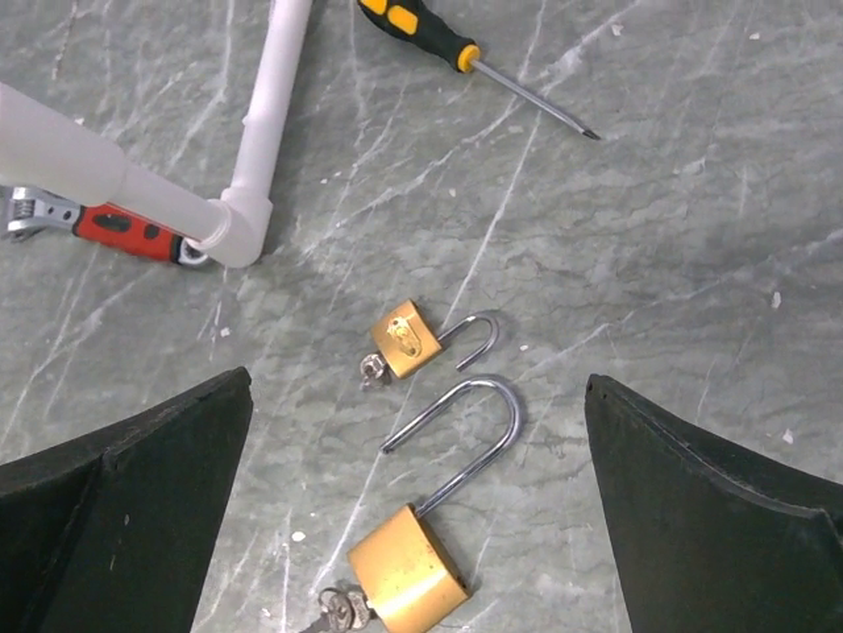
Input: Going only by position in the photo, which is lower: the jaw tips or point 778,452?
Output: Point 778,452.
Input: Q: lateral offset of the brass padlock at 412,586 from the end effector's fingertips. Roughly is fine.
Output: Left by 6 millimeters.
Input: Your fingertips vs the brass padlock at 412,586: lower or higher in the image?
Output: Higher.
